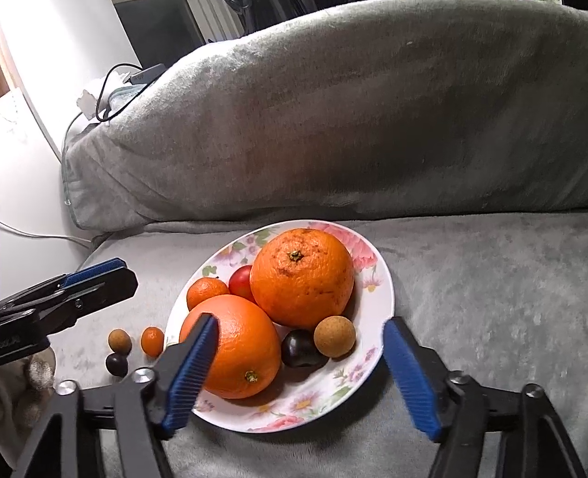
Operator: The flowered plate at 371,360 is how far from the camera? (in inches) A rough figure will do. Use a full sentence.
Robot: In this image, the depth of the flowered plate at 371,360 is roughly 5 inches.
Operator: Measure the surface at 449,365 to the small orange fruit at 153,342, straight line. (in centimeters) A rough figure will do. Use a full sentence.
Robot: Taking depth into account, the surface at 449,365 and the small orange fruit at 153,342 are 24 centimeters apart.
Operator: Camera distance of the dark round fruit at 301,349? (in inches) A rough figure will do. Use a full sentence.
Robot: Looking through the camera, the dark round fruit at 301,349 is about 7 inches away.
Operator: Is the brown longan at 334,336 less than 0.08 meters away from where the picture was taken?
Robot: nope
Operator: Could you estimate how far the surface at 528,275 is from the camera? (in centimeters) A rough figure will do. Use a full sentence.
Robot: The surface at 528,275 appears at a camera distance of 16 centimeters.
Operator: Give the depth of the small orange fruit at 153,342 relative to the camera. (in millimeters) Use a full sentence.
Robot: In camera coordinates, the small orange fruit at 153,342 has a depth of 226 millimeters.
